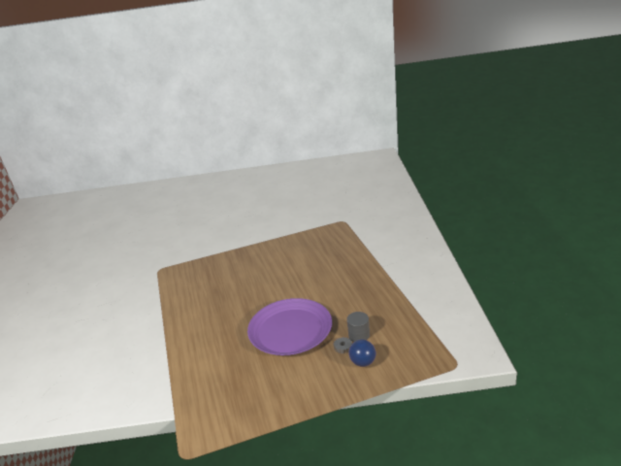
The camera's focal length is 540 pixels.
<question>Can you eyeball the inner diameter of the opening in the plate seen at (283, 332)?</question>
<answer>about 14.5 cm</answer>
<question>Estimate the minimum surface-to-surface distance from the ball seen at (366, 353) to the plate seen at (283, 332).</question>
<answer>about 5.6 cm</answer>
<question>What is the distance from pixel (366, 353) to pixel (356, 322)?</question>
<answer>about 7.2 cm</answer>
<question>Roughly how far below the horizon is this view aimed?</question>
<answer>about 31 degrees</answer>
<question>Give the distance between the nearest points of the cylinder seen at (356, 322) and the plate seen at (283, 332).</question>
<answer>about 2.9 cm</answer>
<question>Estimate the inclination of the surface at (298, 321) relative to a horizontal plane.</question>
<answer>about 0 degrees</answer>
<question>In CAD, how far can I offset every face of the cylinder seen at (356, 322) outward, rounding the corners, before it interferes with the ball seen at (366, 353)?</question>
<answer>about 2.6 cm</answer>
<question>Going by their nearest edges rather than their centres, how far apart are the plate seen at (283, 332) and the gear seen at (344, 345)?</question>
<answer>about 1.5 cm</answer>
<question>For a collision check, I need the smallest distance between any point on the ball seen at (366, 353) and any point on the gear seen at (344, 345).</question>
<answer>about 1.5 cm</answer>
